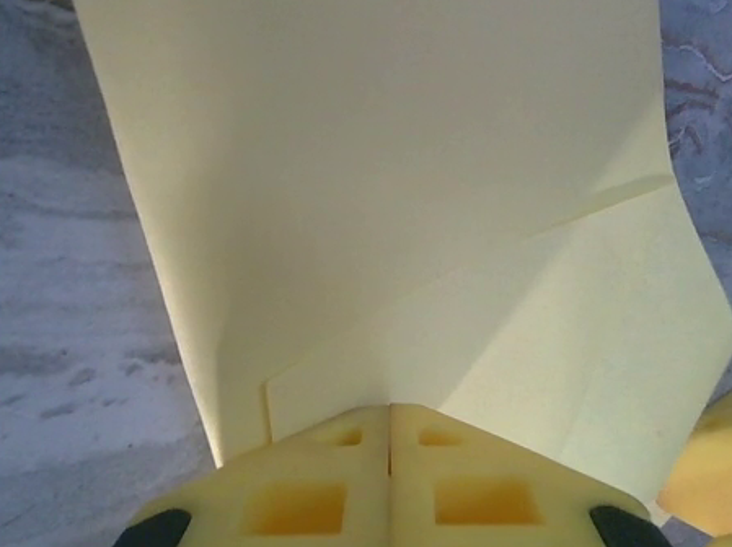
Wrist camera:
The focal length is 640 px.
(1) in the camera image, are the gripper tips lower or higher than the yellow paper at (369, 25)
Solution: Lower
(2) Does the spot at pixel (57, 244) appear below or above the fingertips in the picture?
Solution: Above
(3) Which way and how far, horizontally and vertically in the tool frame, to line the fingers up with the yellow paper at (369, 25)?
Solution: 2mm to the left / 57mm up
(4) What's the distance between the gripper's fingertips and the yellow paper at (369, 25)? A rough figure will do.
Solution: Roughly 58mm
